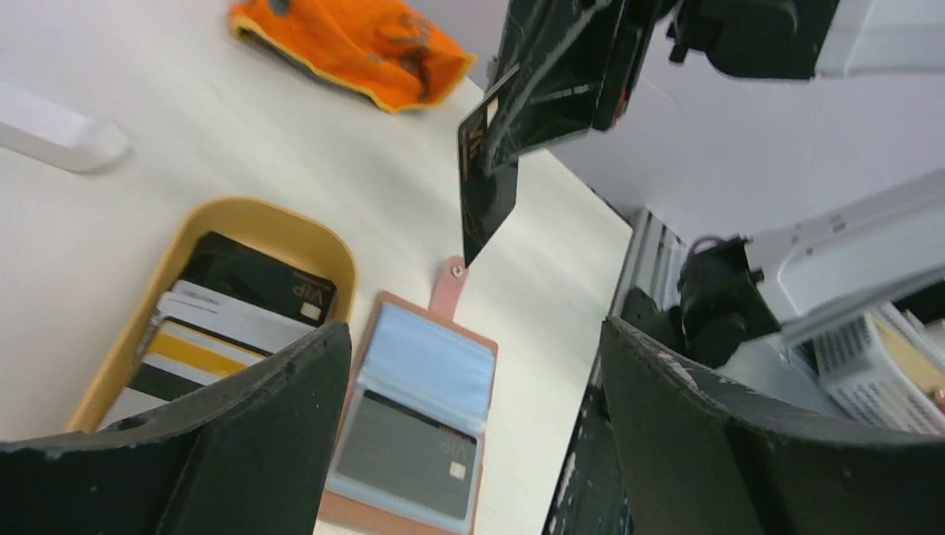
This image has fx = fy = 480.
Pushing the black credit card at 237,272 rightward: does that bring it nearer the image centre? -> Yes
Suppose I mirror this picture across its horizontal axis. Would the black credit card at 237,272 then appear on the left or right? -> Left
